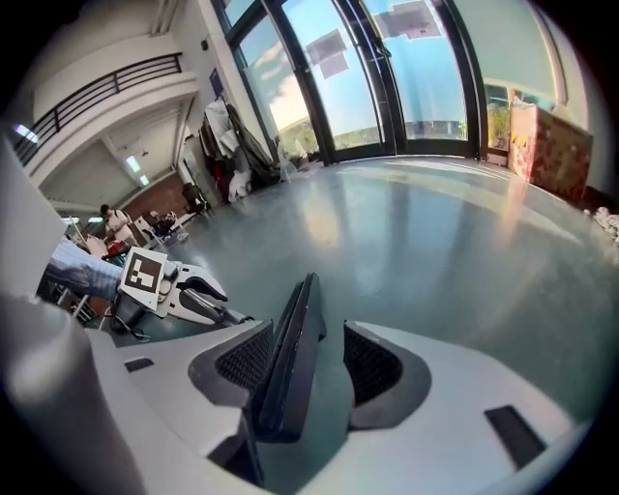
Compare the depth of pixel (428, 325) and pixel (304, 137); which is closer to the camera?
Pixel (428, 325).

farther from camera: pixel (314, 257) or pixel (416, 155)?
Pixel (416, 155).

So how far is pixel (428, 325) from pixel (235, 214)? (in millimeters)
1333 mm.

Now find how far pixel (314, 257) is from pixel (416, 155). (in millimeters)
1527 mm.

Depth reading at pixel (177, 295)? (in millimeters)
202 mm.

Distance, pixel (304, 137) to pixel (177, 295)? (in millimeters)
2132 mm.

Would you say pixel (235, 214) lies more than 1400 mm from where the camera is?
No.

